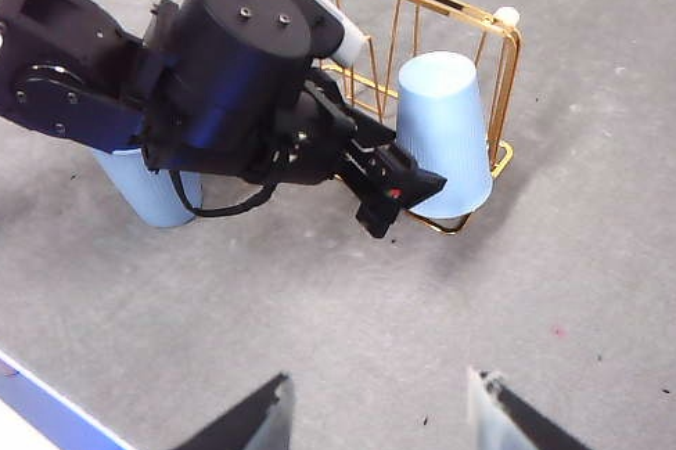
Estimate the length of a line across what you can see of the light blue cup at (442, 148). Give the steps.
Actual size ~ 12.8 cm
Edge pixels: (429, 52), (452, 217)
Size in pixels = sqrt((452 - 429)**2 + (217 - 52)**2) = 167 px
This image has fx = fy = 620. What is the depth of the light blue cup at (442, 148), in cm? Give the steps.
Depth = focal length * actual size / size in pixels = 620 * 12.8 / 167 = 47.5 cm
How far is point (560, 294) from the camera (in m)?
0.517
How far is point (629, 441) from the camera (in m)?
0.452
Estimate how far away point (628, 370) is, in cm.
48.2
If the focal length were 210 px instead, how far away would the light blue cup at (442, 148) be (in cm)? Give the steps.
Depth = focal length * actual size / size in pixels = 210 * 12.8 / 167 = 16.1 cm
